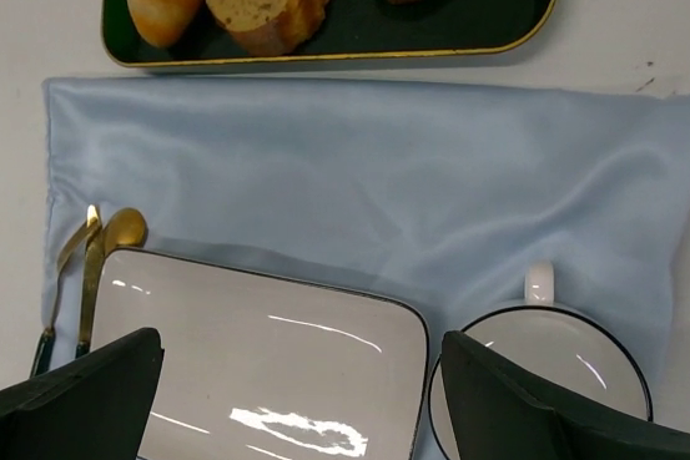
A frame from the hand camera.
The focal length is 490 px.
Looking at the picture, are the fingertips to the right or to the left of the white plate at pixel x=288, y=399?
Right
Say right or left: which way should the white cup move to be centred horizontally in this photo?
Left
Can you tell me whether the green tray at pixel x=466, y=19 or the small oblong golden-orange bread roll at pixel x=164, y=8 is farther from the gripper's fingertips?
The small oblong golden-orange bread roll
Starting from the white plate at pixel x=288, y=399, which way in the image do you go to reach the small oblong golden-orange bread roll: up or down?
Up
